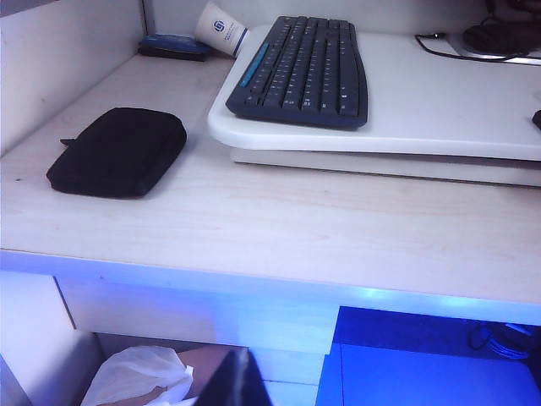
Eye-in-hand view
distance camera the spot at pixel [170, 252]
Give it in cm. 32 cm
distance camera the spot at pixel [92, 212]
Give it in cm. 35 cm
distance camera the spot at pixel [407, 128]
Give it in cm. 40 cm
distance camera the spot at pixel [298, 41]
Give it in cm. 58 cm
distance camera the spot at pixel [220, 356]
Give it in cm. 58 cm
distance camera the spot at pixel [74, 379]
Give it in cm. 56 cm
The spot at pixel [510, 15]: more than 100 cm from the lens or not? no
